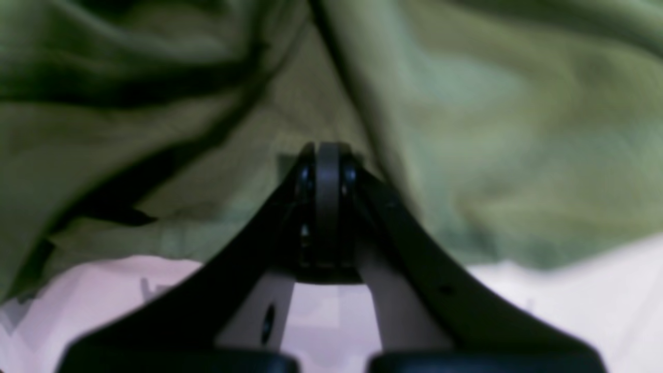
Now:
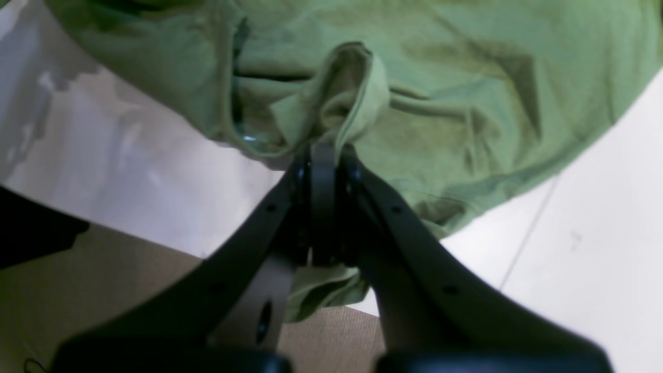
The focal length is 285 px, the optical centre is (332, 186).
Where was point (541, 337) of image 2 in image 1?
on the gripper
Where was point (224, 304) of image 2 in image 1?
on the gripper
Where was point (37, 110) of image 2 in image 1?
out of view
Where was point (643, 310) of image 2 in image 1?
out of view
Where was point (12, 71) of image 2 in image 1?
out of view
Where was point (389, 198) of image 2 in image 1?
on the gripper
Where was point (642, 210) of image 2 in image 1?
out of view
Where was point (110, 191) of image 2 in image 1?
out of view
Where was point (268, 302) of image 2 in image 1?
on the gripper
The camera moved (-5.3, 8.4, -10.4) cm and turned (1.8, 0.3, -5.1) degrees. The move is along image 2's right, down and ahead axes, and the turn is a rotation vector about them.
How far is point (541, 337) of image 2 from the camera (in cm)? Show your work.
In image 1: it moves with the camera, so can't triangulate
Depth ~ 4.7 cm
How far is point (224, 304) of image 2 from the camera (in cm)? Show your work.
In image 1: it moves with the camera, so can't triangulate
Depth ~ 5.2 cm
